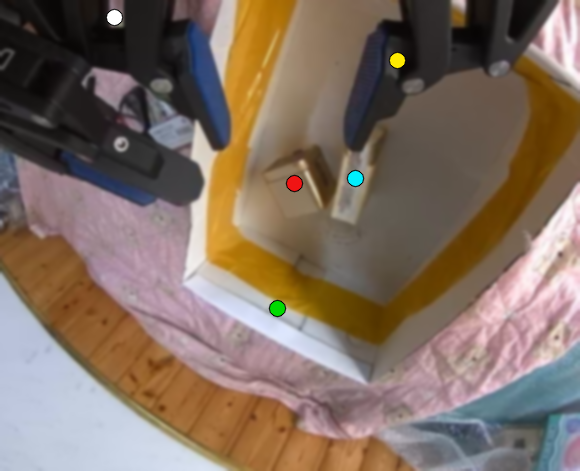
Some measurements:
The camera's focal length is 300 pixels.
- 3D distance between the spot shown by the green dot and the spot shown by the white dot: 43.2 cm.
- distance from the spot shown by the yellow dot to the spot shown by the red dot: 19.9 cm.
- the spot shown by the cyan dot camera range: 23.4 cm.
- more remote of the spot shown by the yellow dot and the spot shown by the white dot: The spot shown by the white dot.
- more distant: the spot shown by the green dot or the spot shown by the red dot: The spot shown by the green dot.
